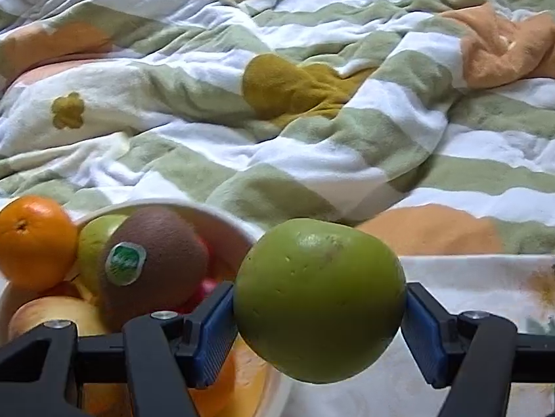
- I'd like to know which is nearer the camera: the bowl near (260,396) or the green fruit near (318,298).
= green fruit
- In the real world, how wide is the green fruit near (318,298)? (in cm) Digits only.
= 4.4
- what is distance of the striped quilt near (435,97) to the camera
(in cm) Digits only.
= 63.4
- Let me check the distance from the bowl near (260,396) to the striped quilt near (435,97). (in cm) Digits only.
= 49.3
